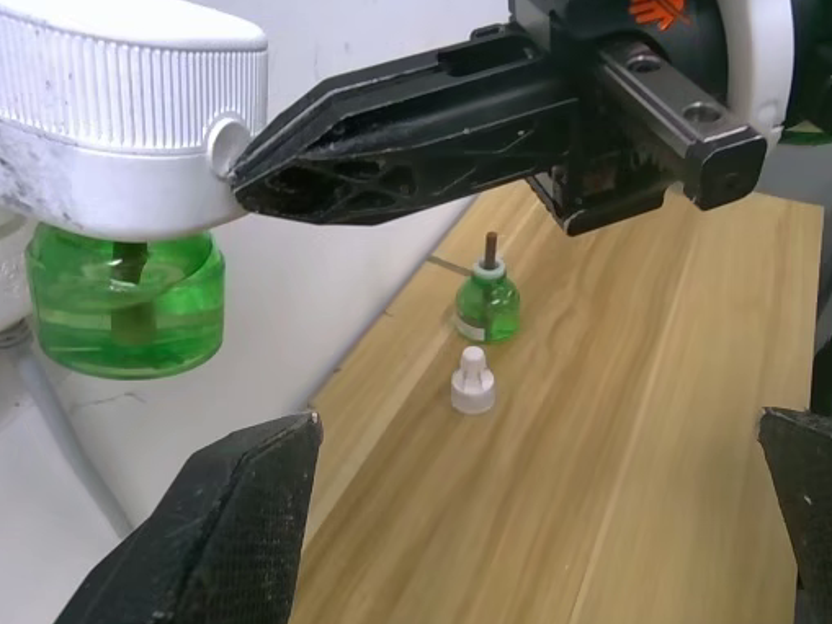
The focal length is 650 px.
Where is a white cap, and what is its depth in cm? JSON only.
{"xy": [471, 383], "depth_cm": 38.3}
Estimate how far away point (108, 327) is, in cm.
14.3
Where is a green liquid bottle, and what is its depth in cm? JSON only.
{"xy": [125, 301], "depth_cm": 14.0}
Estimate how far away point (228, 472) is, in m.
0.07
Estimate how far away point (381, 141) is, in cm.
12.9
